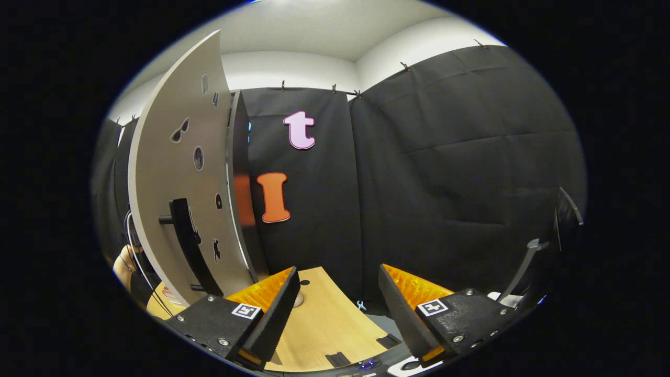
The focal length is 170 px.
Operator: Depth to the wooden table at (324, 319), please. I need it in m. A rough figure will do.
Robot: Depth: 0.21 metres.
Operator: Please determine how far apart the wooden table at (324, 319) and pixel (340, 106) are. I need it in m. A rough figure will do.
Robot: It's about 0.64 metres.
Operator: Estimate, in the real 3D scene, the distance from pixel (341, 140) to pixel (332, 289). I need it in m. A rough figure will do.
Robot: About 0.46 metres, straight-line.
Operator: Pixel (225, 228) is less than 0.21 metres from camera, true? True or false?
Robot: True
